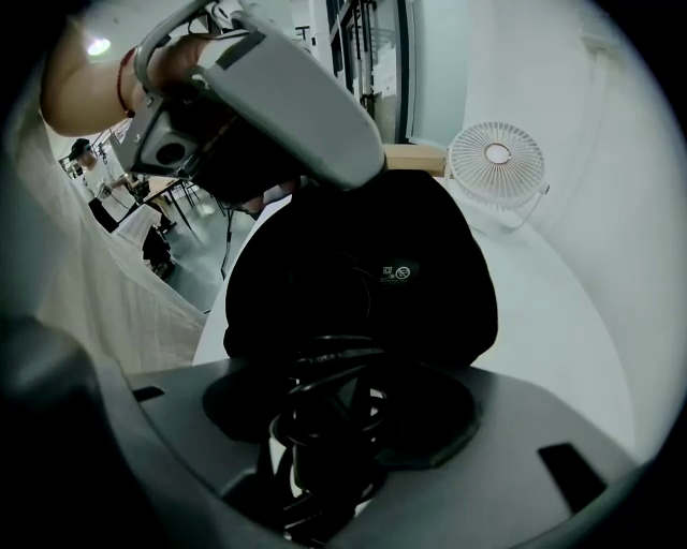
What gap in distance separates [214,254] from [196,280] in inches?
13.28

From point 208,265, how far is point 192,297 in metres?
0.379

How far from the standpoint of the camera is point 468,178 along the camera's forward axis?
0.597 ft

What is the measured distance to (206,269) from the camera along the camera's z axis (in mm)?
1378

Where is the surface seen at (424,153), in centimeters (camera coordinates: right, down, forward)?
(28.8, -39.2, 44.6)

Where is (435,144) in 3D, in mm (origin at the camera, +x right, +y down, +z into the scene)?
(679, -887, 884)

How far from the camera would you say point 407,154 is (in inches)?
17.61

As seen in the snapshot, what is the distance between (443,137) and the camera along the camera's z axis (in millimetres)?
787

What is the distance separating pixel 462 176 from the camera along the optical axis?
189 mm

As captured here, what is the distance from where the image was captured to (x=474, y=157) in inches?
6.71

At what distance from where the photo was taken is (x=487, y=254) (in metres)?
0.186

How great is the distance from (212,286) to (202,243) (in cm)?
86.5

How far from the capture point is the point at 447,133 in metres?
0.746

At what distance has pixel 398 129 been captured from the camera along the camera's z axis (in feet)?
3.542

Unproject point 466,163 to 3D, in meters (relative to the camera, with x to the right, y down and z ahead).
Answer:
(0.190, -0.158, 0.181)

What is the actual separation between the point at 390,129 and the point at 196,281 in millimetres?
2445
